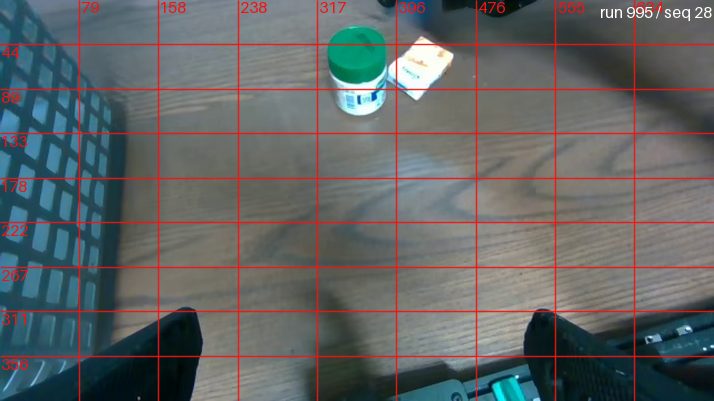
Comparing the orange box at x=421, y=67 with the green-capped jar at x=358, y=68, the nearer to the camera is the green-capped jar.
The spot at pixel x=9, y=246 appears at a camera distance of 25 cm.
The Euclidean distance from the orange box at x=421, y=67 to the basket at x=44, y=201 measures 41 cm.
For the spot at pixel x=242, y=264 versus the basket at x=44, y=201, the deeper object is the spot at pixel x=242, y=264.
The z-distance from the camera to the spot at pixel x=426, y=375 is 34 cm.
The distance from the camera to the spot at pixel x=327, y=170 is 43 cm.
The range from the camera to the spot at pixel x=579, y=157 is 42 cm.
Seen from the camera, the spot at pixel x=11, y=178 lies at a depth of 26 cm.
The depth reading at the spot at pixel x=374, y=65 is 39 cm.
